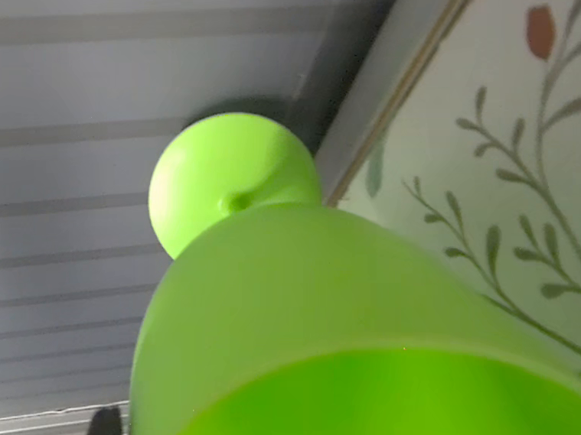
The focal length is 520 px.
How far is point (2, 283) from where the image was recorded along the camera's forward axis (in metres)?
0.303

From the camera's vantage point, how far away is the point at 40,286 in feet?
1.056

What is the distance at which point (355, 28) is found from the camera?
0.709ft

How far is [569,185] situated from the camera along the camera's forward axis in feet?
0.435

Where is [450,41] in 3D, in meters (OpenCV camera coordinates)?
(0.041, -0.046, 0.155)

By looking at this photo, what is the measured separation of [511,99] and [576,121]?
0.054 feet

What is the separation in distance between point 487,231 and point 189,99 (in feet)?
0.396

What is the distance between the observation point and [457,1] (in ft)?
0.503

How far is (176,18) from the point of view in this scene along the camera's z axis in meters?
0.179

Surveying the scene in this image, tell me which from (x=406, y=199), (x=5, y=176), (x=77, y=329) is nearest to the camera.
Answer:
(x=406, y=199)

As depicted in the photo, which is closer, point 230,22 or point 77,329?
point 230,22

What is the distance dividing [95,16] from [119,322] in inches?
11.49

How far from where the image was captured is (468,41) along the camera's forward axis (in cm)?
15.0

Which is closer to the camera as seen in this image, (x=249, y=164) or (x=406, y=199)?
(x=406, y=199)

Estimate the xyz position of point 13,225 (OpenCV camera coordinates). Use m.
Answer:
(-0.149, 0.006, 0.255)

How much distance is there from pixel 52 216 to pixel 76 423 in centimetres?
41.8

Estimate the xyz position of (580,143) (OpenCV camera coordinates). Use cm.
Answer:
(5.6, -1.6, 12.9)

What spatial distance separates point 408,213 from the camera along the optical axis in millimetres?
183

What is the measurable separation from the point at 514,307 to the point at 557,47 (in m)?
0.059

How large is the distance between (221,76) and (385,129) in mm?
69

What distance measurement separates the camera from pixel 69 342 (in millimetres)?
418

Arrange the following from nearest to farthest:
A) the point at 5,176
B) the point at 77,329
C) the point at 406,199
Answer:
the point at 406,199 < the point at 5,176 < the point at 77,329
